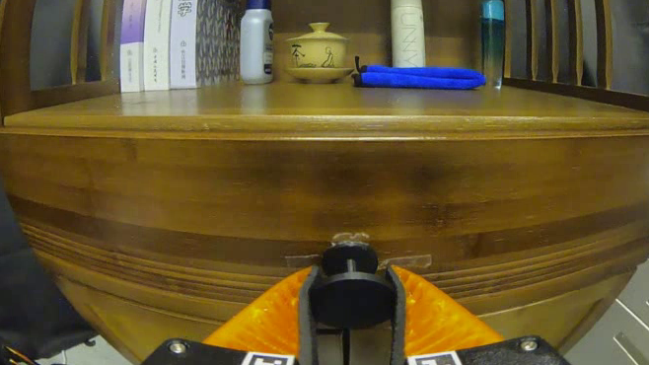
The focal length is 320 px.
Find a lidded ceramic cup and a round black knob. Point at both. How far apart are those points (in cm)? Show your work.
Lidded ceramic cup: at (317, 50), depth ≈ 35.8 cm
Round black knob: at (351, 287), depth ≈ 12.0 cm
Offset in the image plane ≈ 18.9 cm
Depth offset = 35.8 - 12.0 = 23.8 cm
Total distance = √(offset in the image plane² + depth offset²) = √(18.9² + 23.8²) = 30.4 cm
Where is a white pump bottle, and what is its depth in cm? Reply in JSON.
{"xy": [406, 21], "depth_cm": 38.7}
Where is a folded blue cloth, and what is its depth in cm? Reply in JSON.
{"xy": [419, 78], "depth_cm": 32.3}
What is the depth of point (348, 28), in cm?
46.7
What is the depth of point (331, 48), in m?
0.36
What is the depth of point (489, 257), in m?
0.17
